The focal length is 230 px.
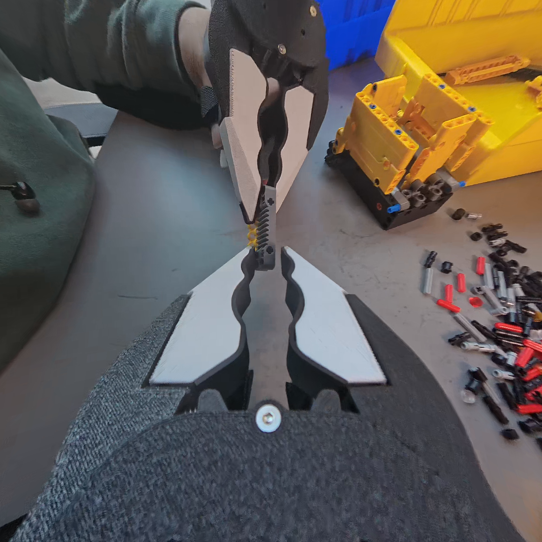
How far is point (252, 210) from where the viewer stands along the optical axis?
0.510ft

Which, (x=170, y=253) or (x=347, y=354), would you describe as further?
(x=170, y=253)

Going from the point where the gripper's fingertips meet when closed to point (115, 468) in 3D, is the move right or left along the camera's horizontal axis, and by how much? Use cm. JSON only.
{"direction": "left", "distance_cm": 3.0}

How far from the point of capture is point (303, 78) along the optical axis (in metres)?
0.16

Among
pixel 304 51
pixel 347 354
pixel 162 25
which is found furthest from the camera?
pixel 162 25

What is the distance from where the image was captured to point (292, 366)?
7.6 cm

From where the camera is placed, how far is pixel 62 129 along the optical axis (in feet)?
0.79

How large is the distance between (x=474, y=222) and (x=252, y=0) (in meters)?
0.25

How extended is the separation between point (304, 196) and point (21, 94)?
0.836 feet

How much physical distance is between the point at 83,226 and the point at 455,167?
33.0 cm

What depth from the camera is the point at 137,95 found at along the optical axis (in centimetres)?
27.4

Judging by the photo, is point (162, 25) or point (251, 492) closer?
point (251, 492)

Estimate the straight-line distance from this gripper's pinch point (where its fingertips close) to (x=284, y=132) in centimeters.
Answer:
8.4

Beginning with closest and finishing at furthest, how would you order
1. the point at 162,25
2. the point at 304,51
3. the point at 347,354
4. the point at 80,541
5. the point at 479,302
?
the point at 80,541
the point at 347,354
the point at 304,51
the point at 479,302
the point at 162,25

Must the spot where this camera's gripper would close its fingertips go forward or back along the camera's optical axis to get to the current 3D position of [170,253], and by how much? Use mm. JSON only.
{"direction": "forward", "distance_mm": 50}

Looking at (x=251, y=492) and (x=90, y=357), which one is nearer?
(x=251, y=492)

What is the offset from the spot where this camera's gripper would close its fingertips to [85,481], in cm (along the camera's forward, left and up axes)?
(-10.8, 3.7, -5.6)

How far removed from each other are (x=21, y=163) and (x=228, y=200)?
0.16 meters

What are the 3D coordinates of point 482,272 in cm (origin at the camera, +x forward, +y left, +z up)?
(18.8, -17.5, -0.1)

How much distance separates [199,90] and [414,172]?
216 mm

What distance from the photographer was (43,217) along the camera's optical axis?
0.18 m

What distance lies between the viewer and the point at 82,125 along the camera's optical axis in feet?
1.19

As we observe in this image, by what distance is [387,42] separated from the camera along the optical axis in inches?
10.07

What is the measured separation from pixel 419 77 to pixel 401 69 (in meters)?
0.03

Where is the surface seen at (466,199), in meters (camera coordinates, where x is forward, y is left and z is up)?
(0.224, -0.193, 0.070)

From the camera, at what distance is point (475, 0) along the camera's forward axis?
0.822 ft

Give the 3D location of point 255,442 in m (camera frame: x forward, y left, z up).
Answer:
(0.048, 0.003, -0.036)
